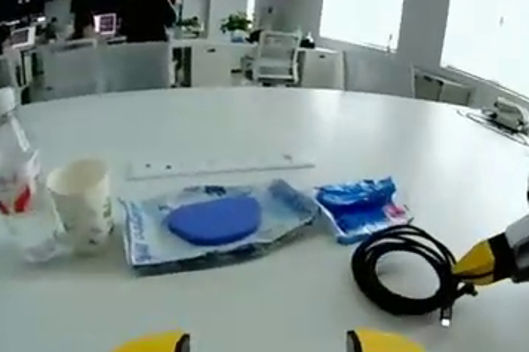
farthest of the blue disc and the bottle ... blue disc
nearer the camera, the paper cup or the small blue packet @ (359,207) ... paper cup
